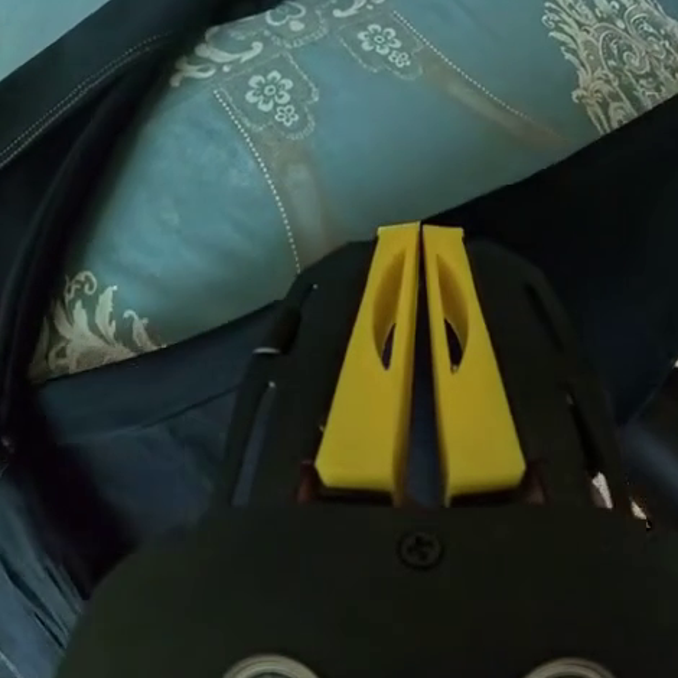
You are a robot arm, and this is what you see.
distance camera the spot at 433,10
[centimeters] Answer in JSON.
Answer:
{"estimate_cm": 35.2}
For this image, determine the depth of the spot at 541,121. [centimeters] Answer in JSON.
Answer:
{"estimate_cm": 36.5}
Is the spot at 78,194 nearer to the camera than the spot at 671,19, or the other way round? Answer in JSON.
Answer:
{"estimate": "spot at 78,194"}
I want to know how far the spot at 561,61 is from the camera. [centimeters] Answer in JSON.
Answer:
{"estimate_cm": 36.9}
Which one is closer up, the spot at 123,88 or the spot at 538,48? Answer in JSON.
Answer:
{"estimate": "spot at 123,88"}
What's the as-the-crow-flies distance from the spot at 561,61 to the spot at 433,10? [centimeters] Answer in JSON.
Answer:
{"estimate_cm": 18.0}
